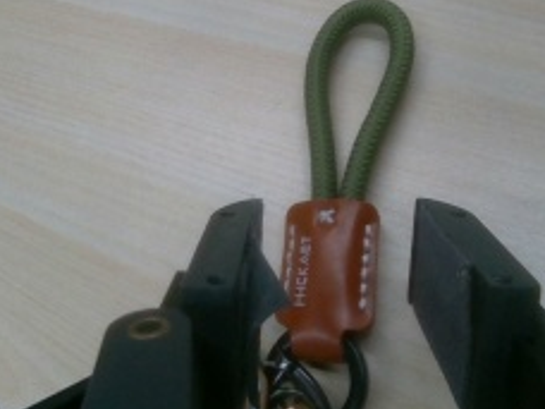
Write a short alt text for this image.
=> A keychain with a green cord loop and a brown leather piece lies on a pale wood-grain surface between dark gripper jaws.
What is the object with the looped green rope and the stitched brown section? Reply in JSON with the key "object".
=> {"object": "keychain"}
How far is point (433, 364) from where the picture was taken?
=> Roughly 12.6 cm.
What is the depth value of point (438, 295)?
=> Roughly 8.8 cm.
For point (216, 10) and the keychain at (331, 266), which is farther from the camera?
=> Point (216, 10).
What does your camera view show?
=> Your two dark gripper jaws are on either side of a leather and cord keychain resting on a light wood-grain surface.
